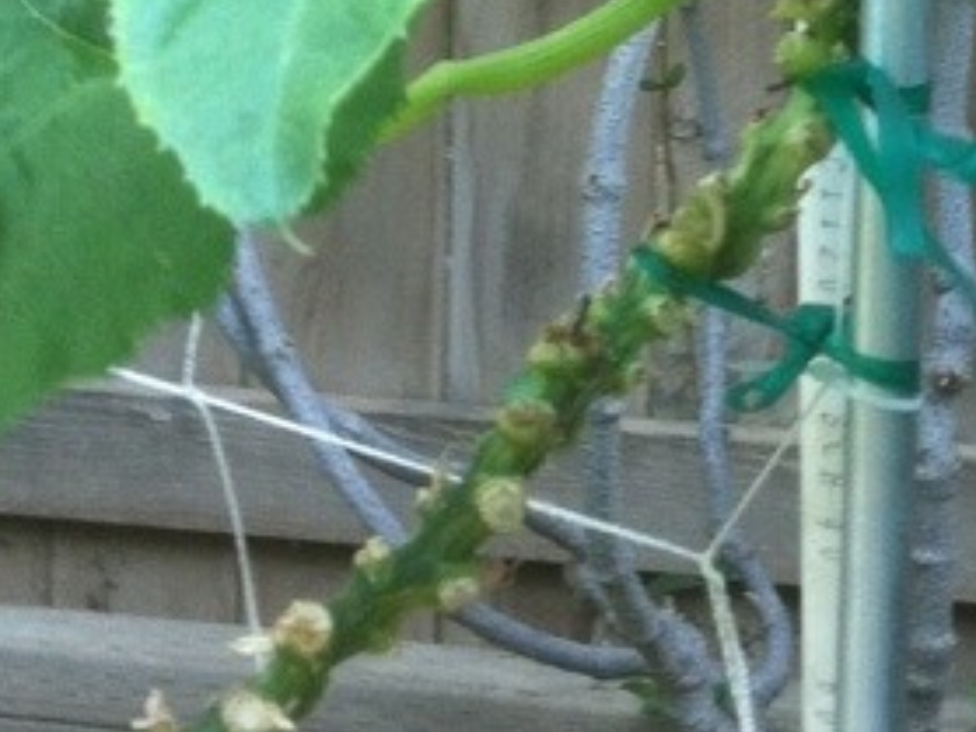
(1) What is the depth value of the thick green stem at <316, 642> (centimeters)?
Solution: approximately 116 cm
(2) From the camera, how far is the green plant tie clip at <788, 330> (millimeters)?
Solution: approximately 1121 mm
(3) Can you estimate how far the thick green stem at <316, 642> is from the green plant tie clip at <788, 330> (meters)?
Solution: approximately 0.17 m
